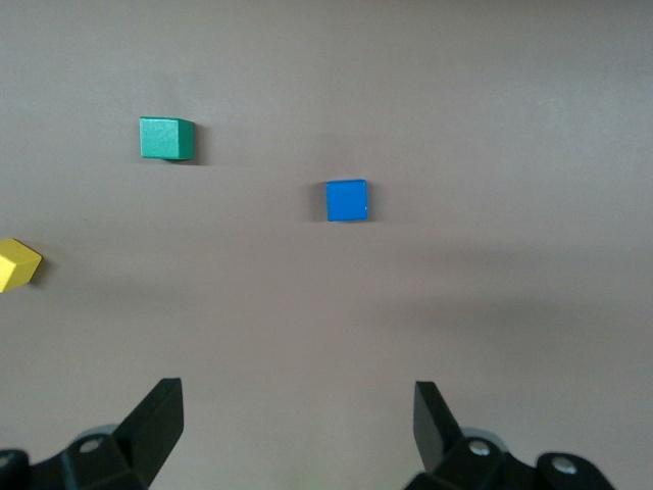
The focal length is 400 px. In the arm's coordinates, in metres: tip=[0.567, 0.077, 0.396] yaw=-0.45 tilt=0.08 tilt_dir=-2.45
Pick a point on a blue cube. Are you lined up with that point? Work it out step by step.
Blue cube: pixel (345, 194)
Where the gripper would land: (327, 237)
Error right in the picture ≈ 0.025 m
Error up in the picture ≈ 0.062 m
Picture right, in the arm's axes = (cos(yaw), sin(yaw)) = (cos(-0.45), sin(-0.45)) = (0.900, -0.435)
Picture up, in the arm's axes = (-sin(yaw), cos(yaw)) = (0.435, 0.900)
Move = error right · picture right + error up · picture up = 0.025 · (0.900, -0.435) + 0.062 · (0.435, 0.900) = (0.049, 0.045) m
New position = tip + move = (0.567, 0.077) + (0.049, 0.045) = (0.616, 0.122) m
Length of the move = √(0.049² + 0.045²) = 0.067 m
Lined up (within 0.02 m)? 0.067 ≥ 0.02, so no
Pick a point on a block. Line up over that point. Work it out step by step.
Block: pixel (166, 137)
Where the gripper would land: (327, 237)
Error right in the picture ≈ -0.193 m
Error up in the picture ≈ 0.135 m
Picture right, in the arm's axes = (cos(yaw), sin(yaw)) = (cos(-0.45), sin(-0.45)) = (0.900, -0.435)
Picture up, in the arm's axes = (-sin(yaw), cos(yaw)) = (0.435, 0.900)
Move = error right · picture right + error up · picture up = -0.193 · (0.900, -0.435) + 0.135 · (0.435, 0.900) = (-0.115, 0.205) m
New position = tip + move = (0.567, 0.077) + (-0.115, 0.205) = (0.452, 0.282) m
Length of the move = √((-0.115)² + 0.205²) = 0.235 m
Already lined up (within 0.02 m)? 0.235 ≥ 0.02, so no
